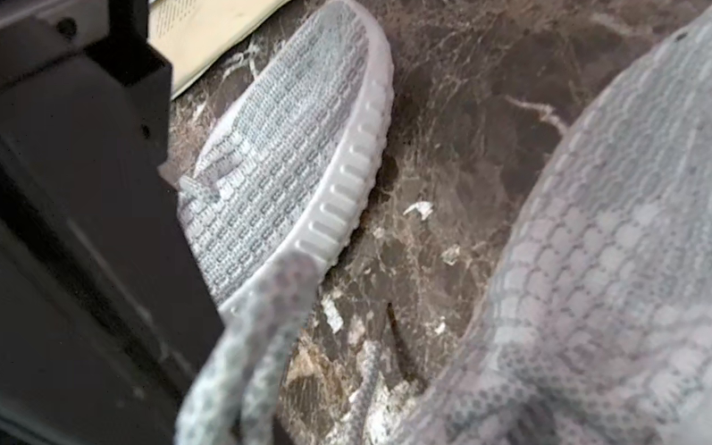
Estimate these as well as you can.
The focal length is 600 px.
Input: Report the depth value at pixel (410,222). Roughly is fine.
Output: 23 centimeters
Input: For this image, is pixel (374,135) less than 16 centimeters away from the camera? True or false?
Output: false
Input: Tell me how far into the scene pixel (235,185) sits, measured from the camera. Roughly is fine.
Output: 23 centimeters
